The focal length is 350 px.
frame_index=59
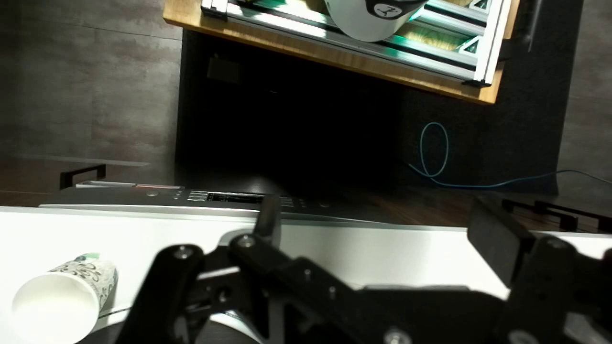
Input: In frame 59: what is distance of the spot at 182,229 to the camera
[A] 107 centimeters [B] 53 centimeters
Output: [B]
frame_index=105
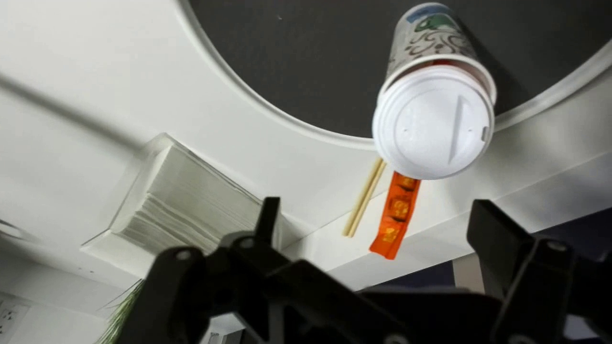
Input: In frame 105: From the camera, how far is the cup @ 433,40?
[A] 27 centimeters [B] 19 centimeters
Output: [A]
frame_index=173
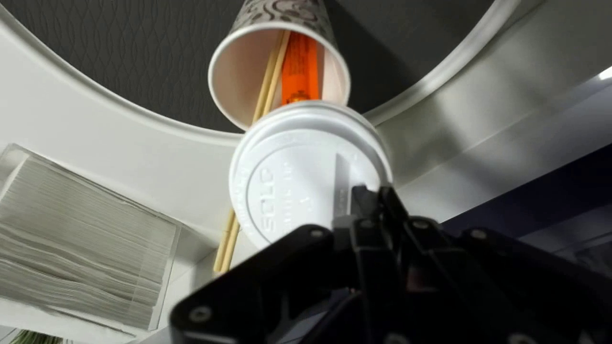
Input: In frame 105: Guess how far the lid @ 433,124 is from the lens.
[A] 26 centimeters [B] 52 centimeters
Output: [A]
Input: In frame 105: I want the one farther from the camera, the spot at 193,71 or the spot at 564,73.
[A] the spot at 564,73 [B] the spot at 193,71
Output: [B]
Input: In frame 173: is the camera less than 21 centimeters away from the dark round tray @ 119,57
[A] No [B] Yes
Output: [A]
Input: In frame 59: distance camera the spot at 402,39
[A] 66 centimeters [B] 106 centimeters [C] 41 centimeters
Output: [A]
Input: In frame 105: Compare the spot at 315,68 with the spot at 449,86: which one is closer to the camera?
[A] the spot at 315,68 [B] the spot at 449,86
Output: [B]
